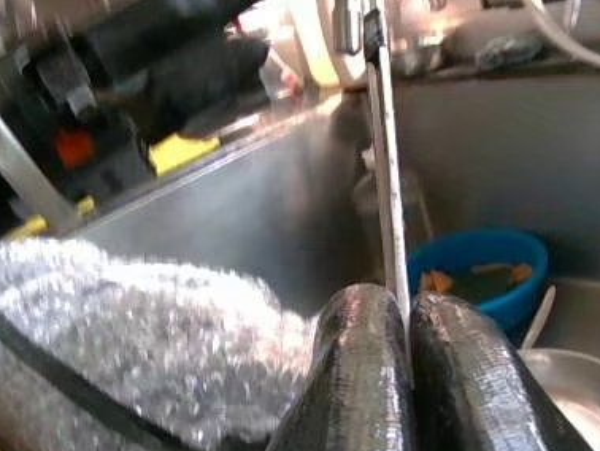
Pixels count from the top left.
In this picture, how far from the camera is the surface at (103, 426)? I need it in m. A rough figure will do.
0.24
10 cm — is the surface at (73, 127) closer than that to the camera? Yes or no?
No
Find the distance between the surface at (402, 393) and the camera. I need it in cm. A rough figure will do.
7
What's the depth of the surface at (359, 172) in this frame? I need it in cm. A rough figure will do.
76
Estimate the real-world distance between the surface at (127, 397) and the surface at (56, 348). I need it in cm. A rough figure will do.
9
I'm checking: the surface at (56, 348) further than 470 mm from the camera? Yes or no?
No
